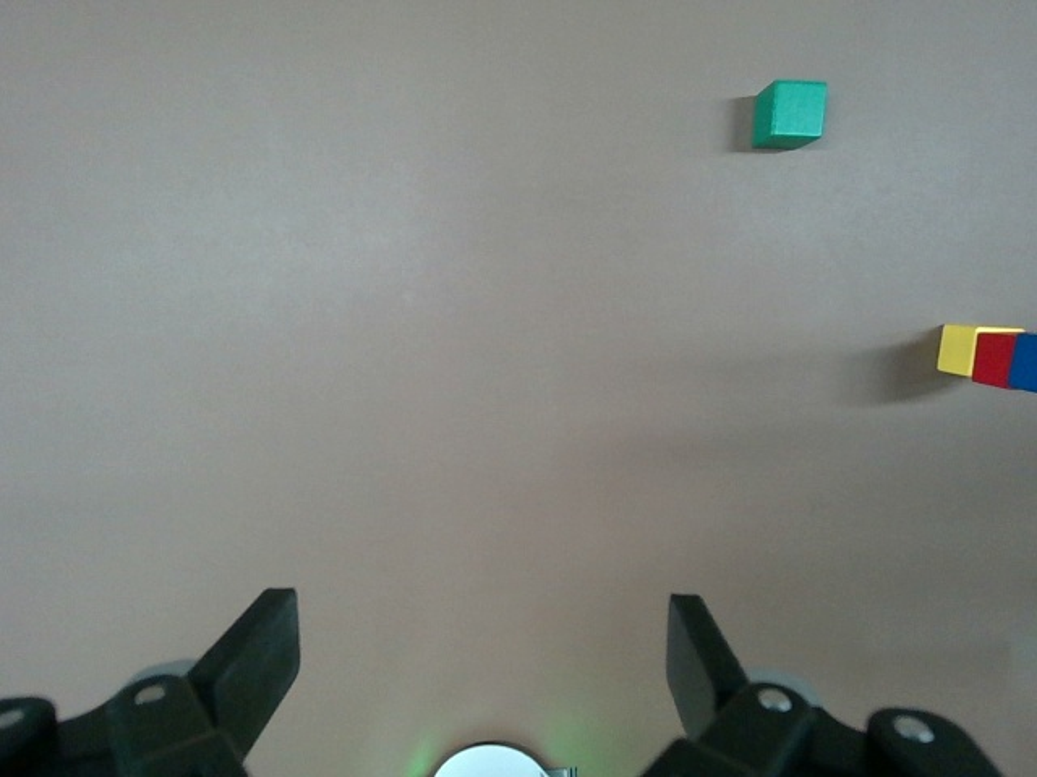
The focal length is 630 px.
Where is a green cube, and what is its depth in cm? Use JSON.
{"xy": [789, 106], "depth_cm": 57.5}
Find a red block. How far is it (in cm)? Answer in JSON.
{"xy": [995, 348], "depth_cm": 58.9}
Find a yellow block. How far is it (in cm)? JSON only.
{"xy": [956, 360], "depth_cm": 63.7}
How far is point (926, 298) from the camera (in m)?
0.656
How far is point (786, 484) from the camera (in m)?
0.686
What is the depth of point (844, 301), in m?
0.655
